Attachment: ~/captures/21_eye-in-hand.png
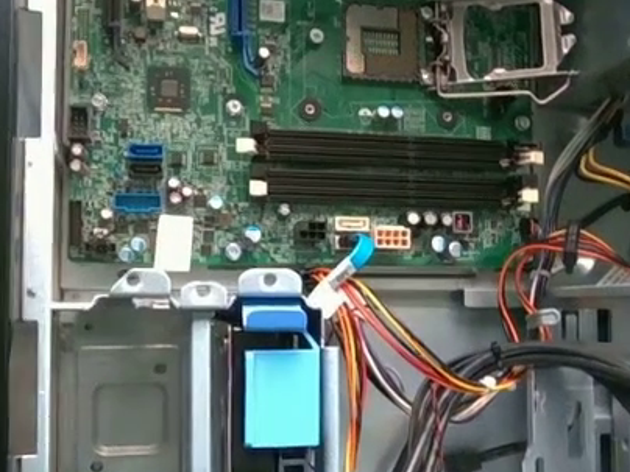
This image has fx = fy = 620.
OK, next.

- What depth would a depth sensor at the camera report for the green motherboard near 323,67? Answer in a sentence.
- I'd say 0.33 meters.
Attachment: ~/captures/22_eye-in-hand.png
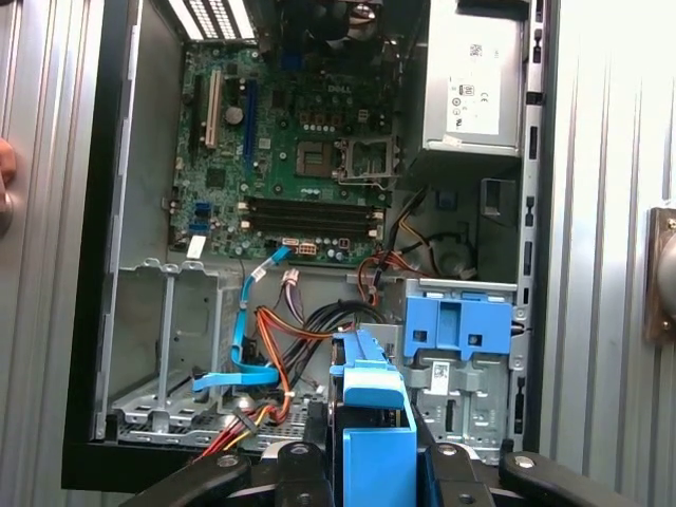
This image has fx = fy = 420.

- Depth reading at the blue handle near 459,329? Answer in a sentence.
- The blue handle near 459,329 sits about 0.32 meters away.
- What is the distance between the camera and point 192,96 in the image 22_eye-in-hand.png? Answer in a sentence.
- I'd estimate 0.47 meters.
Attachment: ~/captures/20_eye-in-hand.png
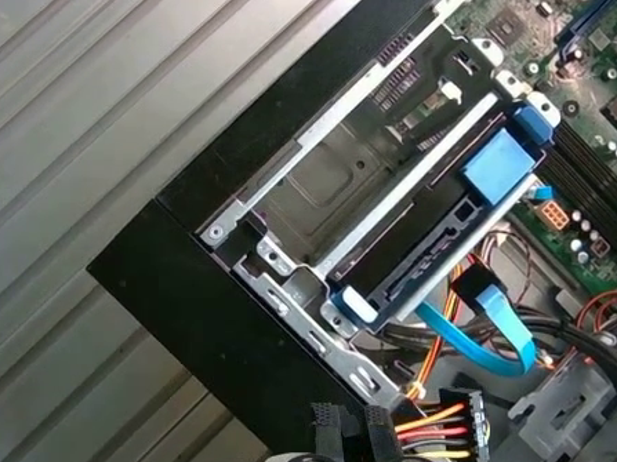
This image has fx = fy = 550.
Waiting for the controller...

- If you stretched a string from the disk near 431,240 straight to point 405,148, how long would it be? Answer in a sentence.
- I get 0.16 meters.
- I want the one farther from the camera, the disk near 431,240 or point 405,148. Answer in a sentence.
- My answer is point 405,148.
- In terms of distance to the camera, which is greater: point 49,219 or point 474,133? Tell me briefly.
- Farther: point 49,219
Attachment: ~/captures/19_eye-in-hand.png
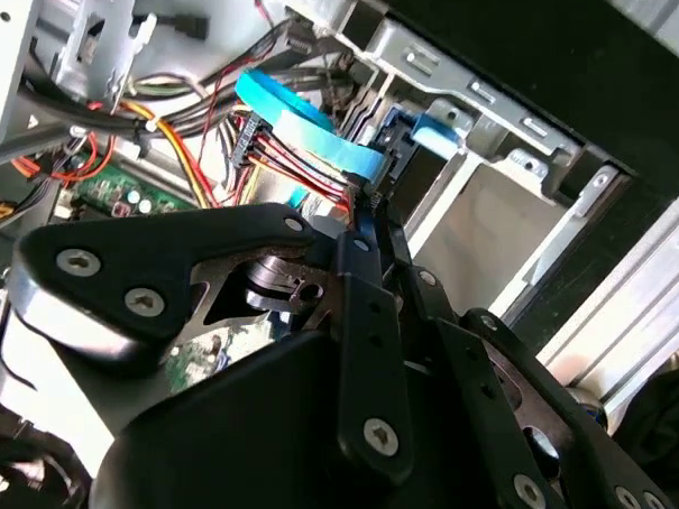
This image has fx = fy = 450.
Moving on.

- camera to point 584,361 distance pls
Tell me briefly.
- Close to 0.40 meters.
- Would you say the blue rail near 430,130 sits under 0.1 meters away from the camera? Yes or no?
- No
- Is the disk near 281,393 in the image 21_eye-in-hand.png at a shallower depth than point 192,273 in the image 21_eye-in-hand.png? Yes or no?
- Yes
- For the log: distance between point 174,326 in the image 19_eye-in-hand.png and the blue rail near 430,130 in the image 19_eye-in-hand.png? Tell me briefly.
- Roughly 0.11 meters in a straight line.
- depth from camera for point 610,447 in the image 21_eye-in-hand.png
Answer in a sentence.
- Point 610,447 in the image 21_eye-in-hand.png sits about 0.35 meters away.
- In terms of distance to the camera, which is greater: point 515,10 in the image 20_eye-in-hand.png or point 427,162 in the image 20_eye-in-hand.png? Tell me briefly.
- Farther: point 515,10 in the image 20_eye-in-hand.png
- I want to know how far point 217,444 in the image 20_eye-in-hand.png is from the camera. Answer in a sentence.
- The depth is 0.37 meters.
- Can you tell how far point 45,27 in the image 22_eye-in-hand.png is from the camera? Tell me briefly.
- 0.50 meters from the camera.
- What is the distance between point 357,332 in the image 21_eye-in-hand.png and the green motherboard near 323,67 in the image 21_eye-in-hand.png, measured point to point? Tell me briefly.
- Estimated: 0.14 meters.
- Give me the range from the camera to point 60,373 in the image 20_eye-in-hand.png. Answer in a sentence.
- Its depth is about 0.36 meters.
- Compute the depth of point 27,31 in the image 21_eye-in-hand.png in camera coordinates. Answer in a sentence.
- Its depth is about 0.15 meters.
